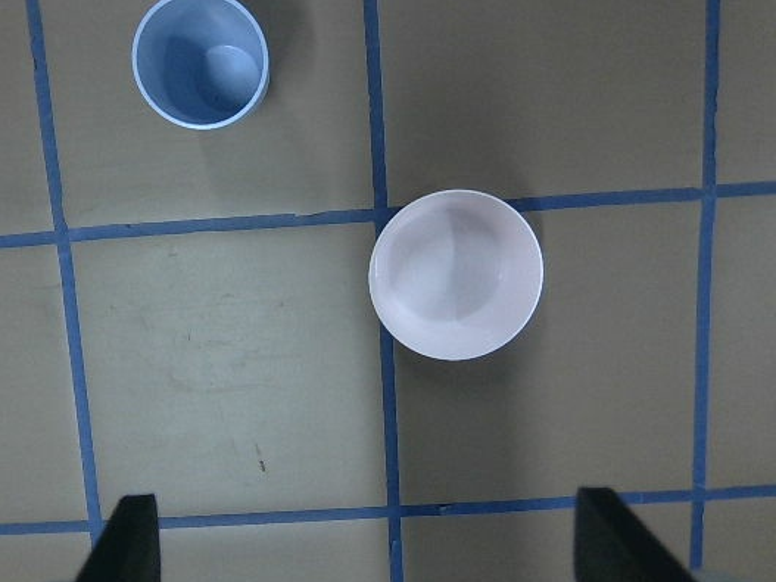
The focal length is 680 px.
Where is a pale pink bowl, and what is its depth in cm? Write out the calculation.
Pixel: (455, 273)
Edges: (368, 274), (544, 274)
Size in the image = 544 − 368 = 176 px
True size ≈ 11.8 cm
Depth = focal length × true size / size in the image = 680 × 11.8 / 176 = 45.6 cm
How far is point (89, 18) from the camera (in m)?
0.48
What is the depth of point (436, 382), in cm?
50.1
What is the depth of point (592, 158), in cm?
48.4
